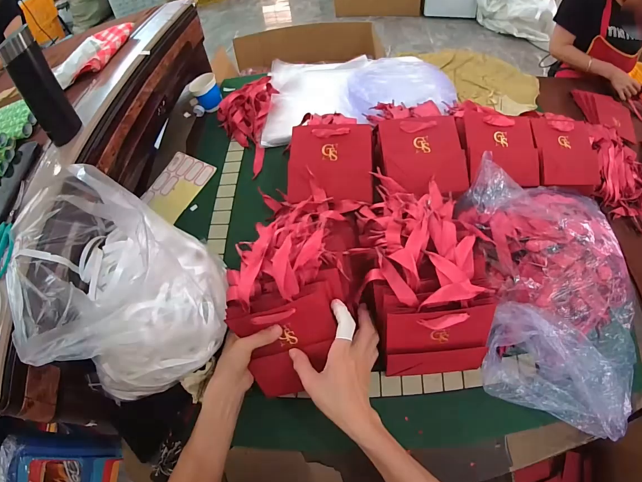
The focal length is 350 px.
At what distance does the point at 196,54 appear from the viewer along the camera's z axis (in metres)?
0.752

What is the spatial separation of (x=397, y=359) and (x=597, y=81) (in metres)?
0.987

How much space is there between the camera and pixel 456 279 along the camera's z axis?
0.384 metres

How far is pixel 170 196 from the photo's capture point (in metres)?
0.679

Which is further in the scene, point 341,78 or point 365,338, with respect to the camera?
point 341,78

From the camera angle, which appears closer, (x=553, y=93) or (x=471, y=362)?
(x=471, y=362)

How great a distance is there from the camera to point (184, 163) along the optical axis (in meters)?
0.715

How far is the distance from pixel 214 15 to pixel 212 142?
1.953 m

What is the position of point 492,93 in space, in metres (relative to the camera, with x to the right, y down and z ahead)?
(0.418, -0.361, 0.715)

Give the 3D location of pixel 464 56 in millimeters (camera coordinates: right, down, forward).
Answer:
(404, -528, 825)

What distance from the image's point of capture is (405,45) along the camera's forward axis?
5.553 feet

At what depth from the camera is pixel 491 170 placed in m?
0.490

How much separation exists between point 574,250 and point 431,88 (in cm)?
48.1

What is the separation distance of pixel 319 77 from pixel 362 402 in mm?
639

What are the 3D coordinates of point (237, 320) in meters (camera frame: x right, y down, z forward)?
(-0.113, 0.106, 0.444)

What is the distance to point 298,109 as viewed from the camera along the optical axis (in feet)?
2.332

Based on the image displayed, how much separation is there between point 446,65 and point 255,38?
757 mm

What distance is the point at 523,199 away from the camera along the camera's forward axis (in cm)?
43.3

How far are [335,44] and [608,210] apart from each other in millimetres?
1063

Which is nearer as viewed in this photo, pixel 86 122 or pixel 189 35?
pixel 86 122

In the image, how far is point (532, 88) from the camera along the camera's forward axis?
71.3 cm
